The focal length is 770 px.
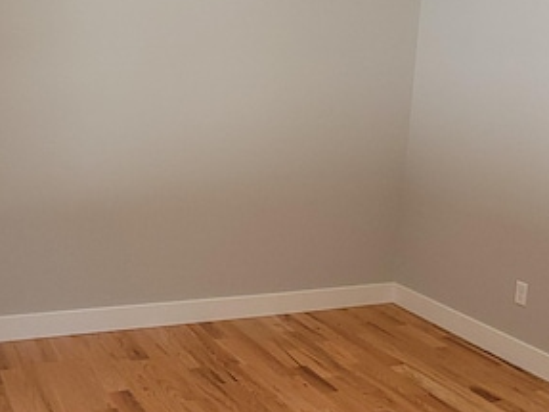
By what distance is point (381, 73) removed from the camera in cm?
428

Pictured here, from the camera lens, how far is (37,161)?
3.56 m

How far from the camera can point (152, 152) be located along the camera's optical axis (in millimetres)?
3791

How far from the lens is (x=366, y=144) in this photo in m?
4.32

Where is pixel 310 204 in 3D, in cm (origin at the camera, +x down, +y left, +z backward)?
(-1, -20, -425)

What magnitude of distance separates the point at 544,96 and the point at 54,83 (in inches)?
88.0

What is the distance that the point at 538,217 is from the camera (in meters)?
3.57

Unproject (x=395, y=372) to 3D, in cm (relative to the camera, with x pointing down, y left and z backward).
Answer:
(77, -56, -353)

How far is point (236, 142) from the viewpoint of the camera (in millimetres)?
3980

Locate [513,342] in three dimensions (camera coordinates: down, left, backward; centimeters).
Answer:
(66, -117, -371)

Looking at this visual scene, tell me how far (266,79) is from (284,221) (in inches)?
30.1

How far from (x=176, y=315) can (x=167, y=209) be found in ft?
1.85

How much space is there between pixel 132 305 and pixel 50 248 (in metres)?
0.51

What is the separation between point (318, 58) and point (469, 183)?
3.37ft

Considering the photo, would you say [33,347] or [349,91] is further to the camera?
[349,91]

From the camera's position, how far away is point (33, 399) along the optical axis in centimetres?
305

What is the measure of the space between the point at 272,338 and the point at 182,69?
55.3 inches

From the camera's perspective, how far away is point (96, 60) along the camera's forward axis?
11.8ft

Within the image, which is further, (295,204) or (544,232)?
(295,204)

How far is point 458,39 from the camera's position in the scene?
13.3 feet
